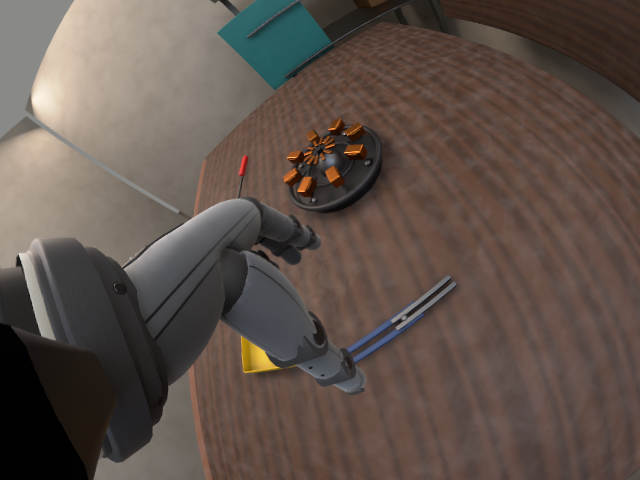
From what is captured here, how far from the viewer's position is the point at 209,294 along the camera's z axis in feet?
0.22

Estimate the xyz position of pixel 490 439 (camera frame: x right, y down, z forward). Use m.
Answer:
(0.262, 0.307, 0.227)

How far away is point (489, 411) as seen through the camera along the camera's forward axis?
9.94 inches

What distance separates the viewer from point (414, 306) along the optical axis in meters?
0.39

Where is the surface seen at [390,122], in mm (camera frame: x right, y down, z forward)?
(200, -333, 629)

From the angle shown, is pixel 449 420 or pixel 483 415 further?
pixel 449 420

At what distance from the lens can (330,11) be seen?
1.47 m

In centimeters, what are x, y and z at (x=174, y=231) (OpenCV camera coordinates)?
(-5.4, -0.3, 8.1)

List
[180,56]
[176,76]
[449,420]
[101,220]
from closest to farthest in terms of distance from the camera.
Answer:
[449,420] < [180,56] < [176,76] < [101,220]

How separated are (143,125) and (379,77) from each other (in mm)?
2207

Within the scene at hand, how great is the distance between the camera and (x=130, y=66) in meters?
1.30

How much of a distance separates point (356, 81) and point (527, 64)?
641 millimetres

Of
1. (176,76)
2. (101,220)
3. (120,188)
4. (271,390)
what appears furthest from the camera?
(120,188)

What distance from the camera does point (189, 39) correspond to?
1355mm

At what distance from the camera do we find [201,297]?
0.06m

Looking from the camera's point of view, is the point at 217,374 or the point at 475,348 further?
the point at 217,374

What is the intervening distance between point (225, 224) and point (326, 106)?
0.92 meters

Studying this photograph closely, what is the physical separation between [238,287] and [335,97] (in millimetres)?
970

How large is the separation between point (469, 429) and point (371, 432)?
17.0 cm

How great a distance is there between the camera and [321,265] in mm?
560

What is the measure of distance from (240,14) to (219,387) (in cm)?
165.4

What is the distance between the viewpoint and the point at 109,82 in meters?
1.31

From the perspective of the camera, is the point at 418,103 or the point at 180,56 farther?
the point at 180,56
